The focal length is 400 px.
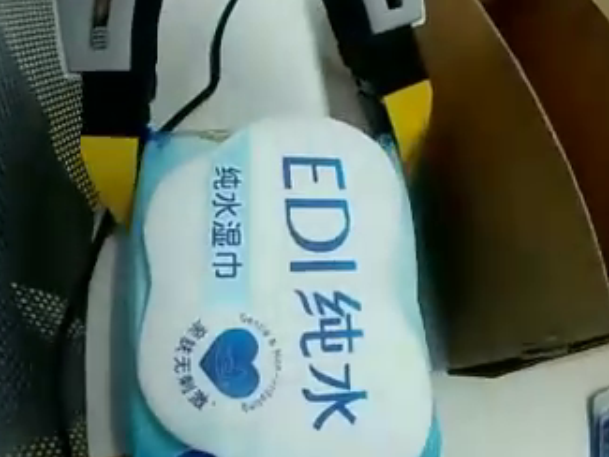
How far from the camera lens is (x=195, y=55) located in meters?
0.206

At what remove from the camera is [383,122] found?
0.143m

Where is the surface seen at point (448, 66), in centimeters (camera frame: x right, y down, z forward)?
(6.1, -7.0, 15.1)

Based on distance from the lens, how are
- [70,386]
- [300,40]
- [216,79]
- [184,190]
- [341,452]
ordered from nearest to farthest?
1. [341,452]
2. [184,190]
3. [70,386]
4. [216,79]
5. [300,40]

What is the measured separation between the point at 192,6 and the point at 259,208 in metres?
0.202

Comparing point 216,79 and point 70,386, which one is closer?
point 70,386

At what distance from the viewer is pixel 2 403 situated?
4.15 inches

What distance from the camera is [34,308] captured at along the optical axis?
13.4 cm

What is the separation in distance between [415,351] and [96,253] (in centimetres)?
13.0

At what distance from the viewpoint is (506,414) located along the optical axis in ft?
0.497

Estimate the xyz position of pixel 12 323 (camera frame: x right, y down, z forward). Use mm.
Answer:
(-116, 33, 122)

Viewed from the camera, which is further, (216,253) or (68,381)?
(68,381)

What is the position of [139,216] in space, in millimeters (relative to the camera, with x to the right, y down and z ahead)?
(-45, -4, 101)

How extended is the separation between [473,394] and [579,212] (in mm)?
100

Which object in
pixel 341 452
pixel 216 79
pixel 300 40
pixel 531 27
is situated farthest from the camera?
pixel 531 27

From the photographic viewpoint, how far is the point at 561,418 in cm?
15.5

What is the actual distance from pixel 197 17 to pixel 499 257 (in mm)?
220

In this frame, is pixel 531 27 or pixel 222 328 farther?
pixel 531 27

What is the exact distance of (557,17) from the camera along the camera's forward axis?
0.742 ft

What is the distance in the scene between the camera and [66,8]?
90 millimetres

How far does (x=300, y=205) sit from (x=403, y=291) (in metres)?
0.035

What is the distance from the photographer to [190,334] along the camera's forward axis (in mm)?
86

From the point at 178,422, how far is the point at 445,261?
4.95 inches
